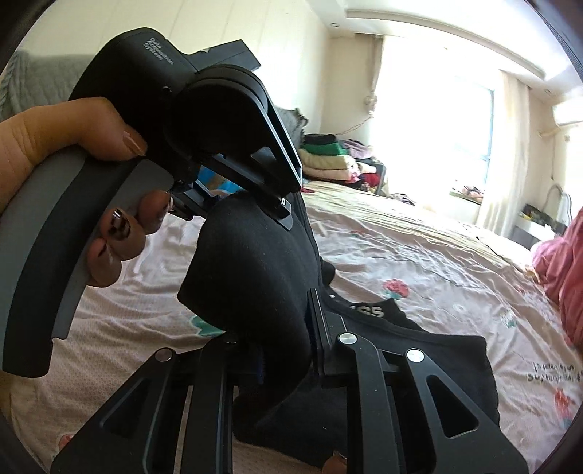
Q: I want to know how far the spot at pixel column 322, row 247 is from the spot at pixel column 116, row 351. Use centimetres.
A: 44.0
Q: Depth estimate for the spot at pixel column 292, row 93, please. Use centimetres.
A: 191.5
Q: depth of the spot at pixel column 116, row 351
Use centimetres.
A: 15.1
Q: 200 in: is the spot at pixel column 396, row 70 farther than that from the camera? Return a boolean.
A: false
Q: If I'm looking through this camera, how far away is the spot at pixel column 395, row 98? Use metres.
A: 2.150
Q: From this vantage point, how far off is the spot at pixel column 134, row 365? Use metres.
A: 0.147
